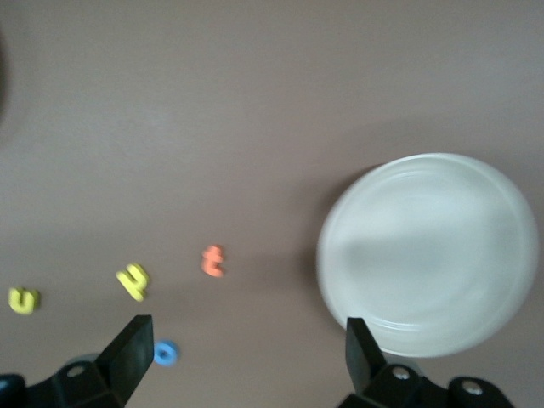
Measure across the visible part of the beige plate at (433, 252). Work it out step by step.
True size ≈ 20.0 cm
Opposite edges: (427, 154), (427, 357)
Size in the image = 357 − 154 = 203 px
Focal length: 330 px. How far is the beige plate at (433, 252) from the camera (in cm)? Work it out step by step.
Distance = focal length × true size ÷ size in the image = 330 × 20.0 ÷ 203 = 32.5 cm
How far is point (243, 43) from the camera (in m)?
0.302
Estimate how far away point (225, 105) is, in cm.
31.1
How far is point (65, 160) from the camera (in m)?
0.322
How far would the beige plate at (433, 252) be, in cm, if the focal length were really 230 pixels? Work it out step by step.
Distance = focal length × true size ÷ size in the image = 230 × 20.0 ÷ 203 = 22.7 cm
